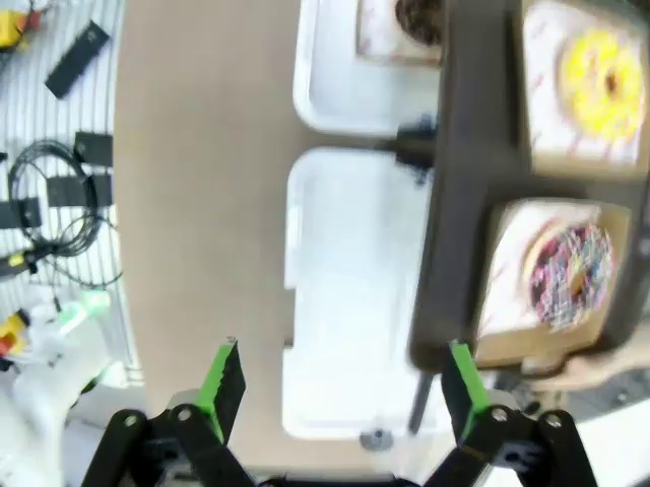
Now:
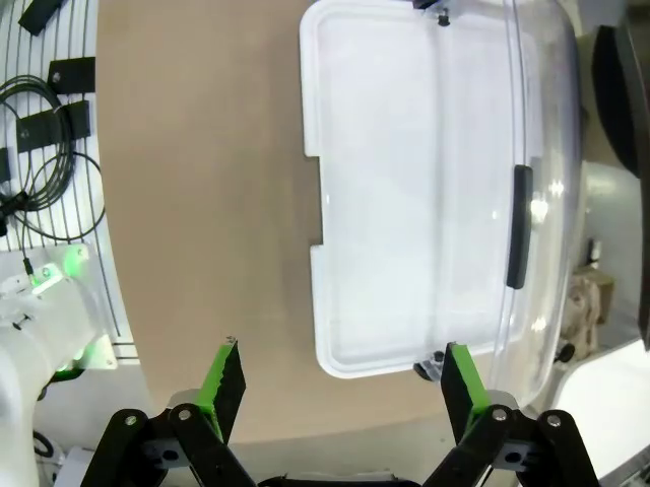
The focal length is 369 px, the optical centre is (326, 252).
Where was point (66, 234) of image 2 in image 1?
[90, 281]
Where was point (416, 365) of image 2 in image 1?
[361, 437]
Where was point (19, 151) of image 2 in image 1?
[49, 205]
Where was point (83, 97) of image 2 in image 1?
[106, 171]
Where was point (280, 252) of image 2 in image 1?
[261, 344]
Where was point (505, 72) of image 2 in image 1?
hidden
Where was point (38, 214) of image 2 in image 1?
[66, 261]
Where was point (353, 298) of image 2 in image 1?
[316, 383]
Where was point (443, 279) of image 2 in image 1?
[392, 376]
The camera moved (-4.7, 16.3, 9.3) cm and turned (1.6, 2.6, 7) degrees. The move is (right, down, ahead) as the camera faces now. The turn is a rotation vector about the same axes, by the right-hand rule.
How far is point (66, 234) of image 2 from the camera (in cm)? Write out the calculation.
Same point in image 1: (90, 281)
Lens distortion: too large to triangulate
Depth ≈ 51.1 cm
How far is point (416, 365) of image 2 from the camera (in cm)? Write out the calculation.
Same point in image 1: (361, 437)
Lens distortion: too large to triangulate
Depth ≈ 45.9 cm
